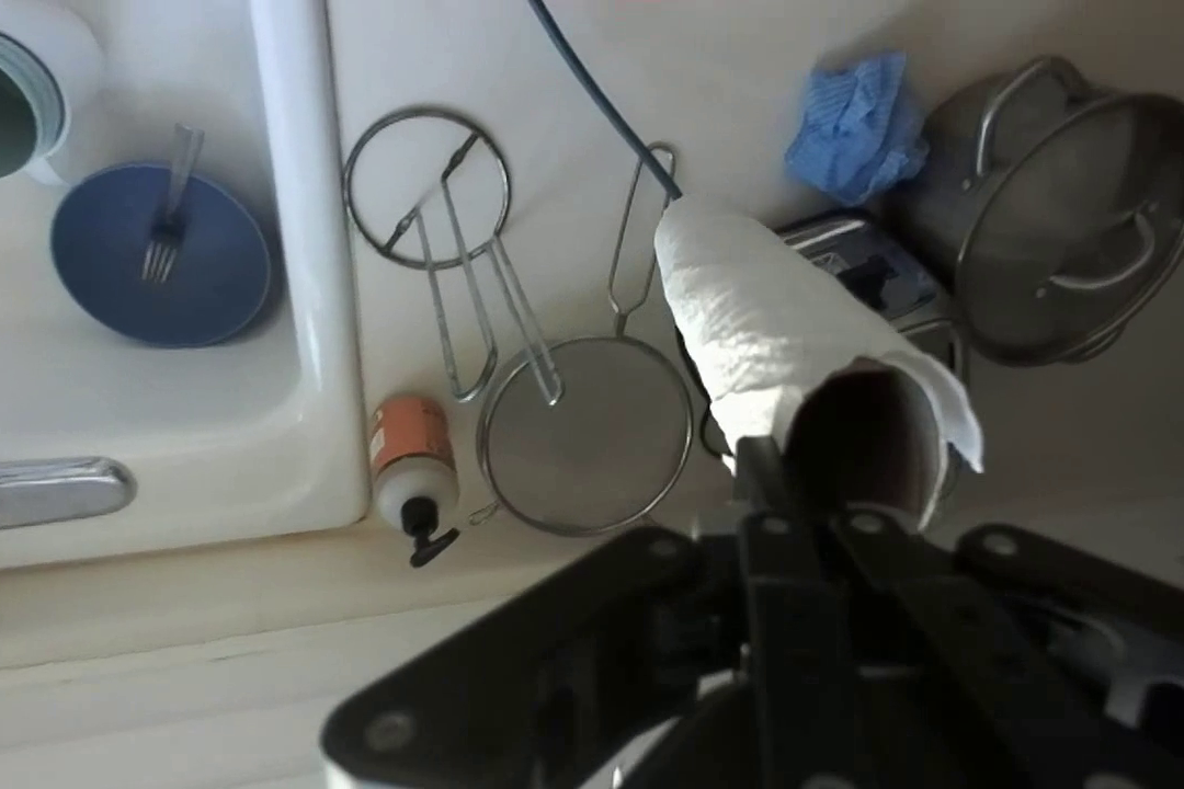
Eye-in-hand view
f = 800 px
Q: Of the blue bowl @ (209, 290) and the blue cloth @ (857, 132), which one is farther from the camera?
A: the blue bowl
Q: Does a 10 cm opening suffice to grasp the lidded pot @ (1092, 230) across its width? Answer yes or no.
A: no
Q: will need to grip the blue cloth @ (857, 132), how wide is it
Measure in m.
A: 0.112 m
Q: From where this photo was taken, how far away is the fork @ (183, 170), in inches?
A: 26.0 in
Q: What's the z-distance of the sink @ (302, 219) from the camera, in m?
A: 0.589 m
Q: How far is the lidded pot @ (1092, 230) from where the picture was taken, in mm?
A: 668 mm
